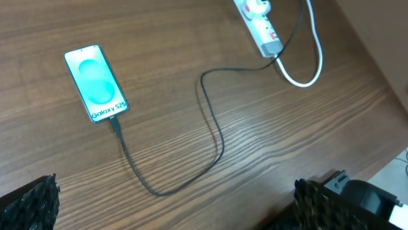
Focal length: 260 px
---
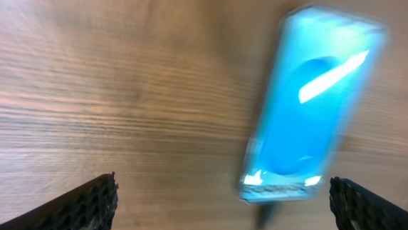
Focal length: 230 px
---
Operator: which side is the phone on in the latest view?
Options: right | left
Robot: right
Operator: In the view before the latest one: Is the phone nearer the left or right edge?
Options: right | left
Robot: left
